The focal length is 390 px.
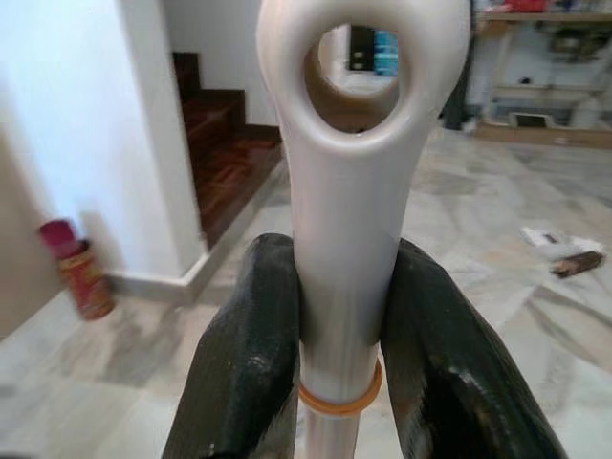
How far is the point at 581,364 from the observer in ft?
3.205

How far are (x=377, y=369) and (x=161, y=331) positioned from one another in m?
1.089

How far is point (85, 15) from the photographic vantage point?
79.6 cm

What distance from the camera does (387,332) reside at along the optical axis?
83 millimetres

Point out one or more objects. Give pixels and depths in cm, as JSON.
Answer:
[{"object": "cream broom handle", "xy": [346, 172], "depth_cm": 6.1}]

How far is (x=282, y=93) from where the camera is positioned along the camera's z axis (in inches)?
2.33

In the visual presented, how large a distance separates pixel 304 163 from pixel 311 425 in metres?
0.085

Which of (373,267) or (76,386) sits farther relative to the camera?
(76,386)

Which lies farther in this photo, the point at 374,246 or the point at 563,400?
the point at 563,400

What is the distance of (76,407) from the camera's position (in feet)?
2.906

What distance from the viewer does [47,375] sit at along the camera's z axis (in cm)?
95.5

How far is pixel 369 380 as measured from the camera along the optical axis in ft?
0.331

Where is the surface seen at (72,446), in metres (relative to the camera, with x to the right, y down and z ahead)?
(-0.504, 0.461, 0.823)

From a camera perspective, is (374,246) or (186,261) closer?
(374,246)

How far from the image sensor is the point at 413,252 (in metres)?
0.086

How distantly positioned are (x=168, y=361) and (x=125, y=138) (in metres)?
0.558

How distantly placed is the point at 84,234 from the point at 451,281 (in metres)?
1.231

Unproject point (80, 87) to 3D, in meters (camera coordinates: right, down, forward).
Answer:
(-0.513, -0.314, 0.867)
